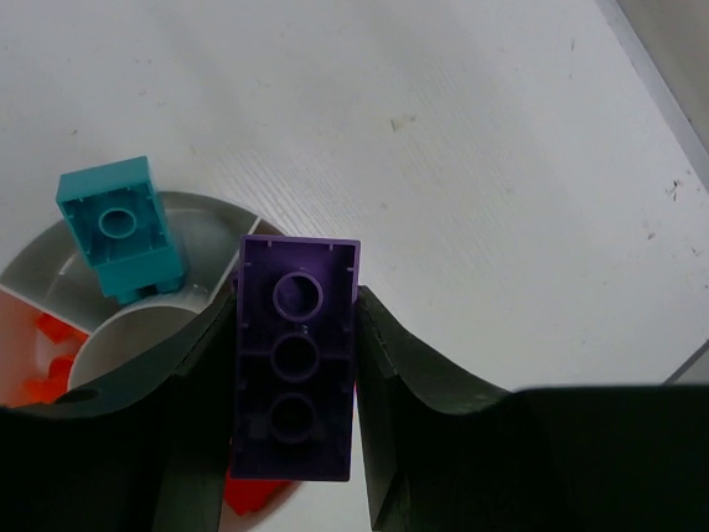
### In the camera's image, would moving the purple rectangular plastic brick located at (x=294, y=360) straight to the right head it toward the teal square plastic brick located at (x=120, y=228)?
No.

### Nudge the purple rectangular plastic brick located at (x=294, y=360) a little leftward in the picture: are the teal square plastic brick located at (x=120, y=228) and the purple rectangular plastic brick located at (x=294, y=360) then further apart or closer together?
Closer together.

